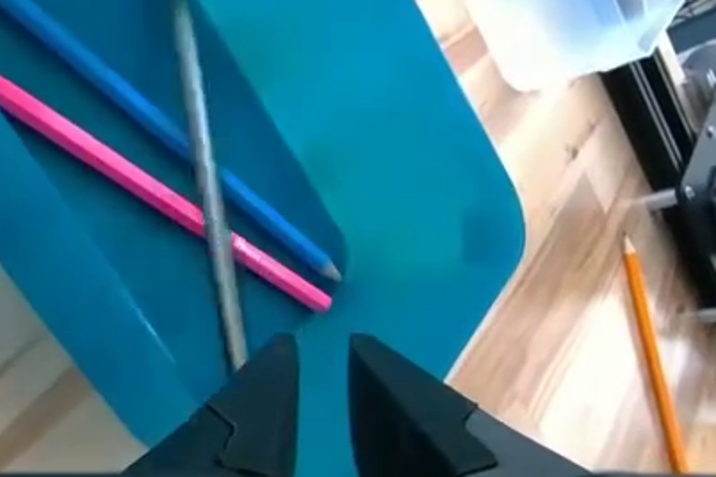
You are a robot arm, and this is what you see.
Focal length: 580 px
[request] Looking at this photo, which direction (right or left) should the gripper shift to avoid the teal bin seen at (348,130)?
[reply] left
[request] To put the teal bin seen at (348,130) where the pink pencil seen at (15,100) is, should it go right or left in the photo?
[reply] left
[request] Someone wants to drag the blue pen seen at (154,121) to the teal bin seen at (348,130). Do they drag it right or left in the picture?
[reply] right
[request] Should the gripper be moved down or up in the picture so that it moves away from the blue pen seen at (154,121)?
[reply] down
[request] Should the gripper move down or up in the image if it needs to back off from the pink pencil seen at (15,100)?
[reply] down
